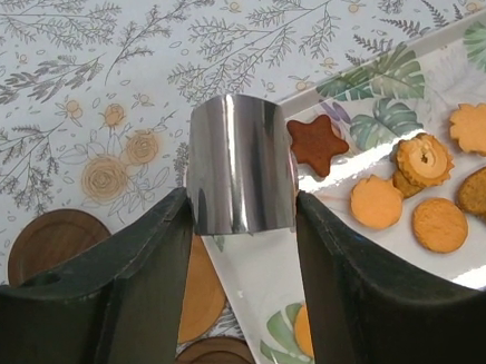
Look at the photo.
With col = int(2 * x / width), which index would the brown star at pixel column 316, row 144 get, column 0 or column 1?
Column 1.
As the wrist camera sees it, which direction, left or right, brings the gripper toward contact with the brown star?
Right.
